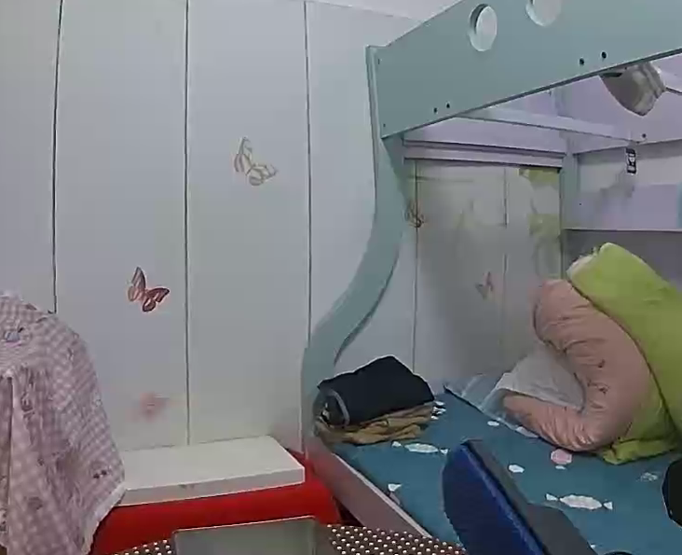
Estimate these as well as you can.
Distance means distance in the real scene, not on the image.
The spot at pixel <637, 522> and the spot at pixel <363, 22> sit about 177cm from each other.
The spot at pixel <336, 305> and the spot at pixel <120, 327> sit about 71cm from each other.
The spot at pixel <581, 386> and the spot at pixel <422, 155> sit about 96cm from each other.
